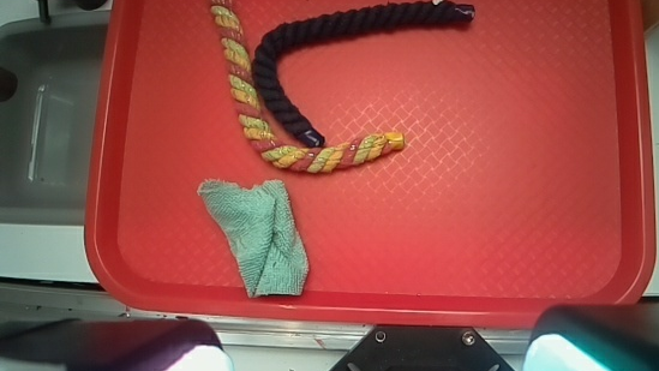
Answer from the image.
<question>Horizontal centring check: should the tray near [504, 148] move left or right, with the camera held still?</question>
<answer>left</answer>
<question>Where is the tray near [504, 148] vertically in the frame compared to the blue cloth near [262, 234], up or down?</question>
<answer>up</answer>
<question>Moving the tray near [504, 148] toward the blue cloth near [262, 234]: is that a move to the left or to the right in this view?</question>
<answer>left</answer>
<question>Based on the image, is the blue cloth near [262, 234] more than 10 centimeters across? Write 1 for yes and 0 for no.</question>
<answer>0</answer>
